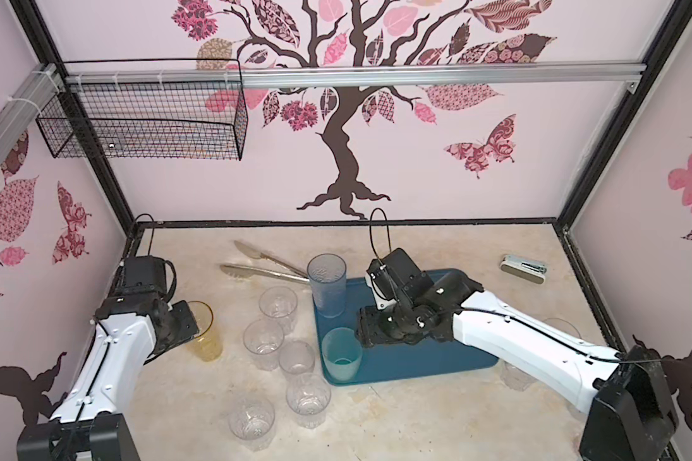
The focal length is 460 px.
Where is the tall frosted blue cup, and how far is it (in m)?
(327, 271), 1.012 m
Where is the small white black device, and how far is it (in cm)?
(534, 271), 110.7 cm
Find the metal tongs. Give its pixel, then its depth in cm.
(270, 266), 113.7 cm
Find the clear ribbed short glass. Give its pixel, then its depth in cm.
(251, 419), 88.6 cm
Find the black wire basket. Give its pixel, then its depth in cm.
(198, 121), 82.2 cm
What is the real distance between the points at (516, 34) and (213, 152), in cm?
64.1
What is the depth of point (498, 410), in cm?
91.0
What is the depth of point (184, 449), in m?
0.869
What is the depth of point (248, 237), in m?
1.211
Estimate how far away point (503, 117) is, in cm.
106.0
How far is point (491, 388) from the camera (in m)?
0.937
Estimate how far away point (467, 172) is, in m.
1.173
